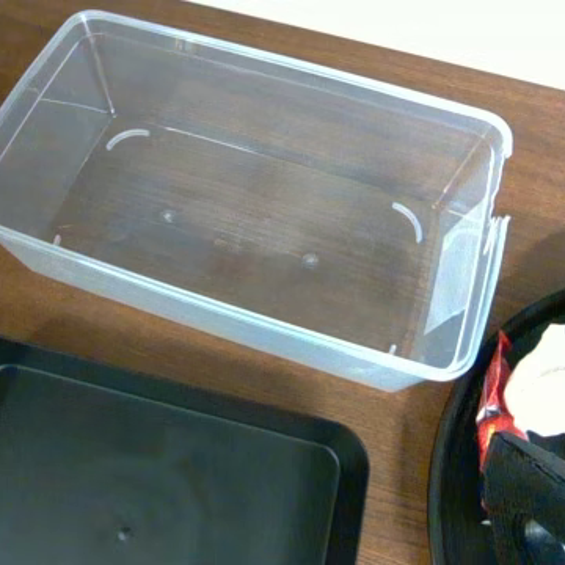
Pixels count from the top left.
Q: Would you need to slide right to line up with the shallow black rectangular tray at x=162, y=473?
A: no
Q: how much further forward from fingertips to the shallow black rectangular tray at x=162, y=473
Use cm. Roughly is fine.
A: 17
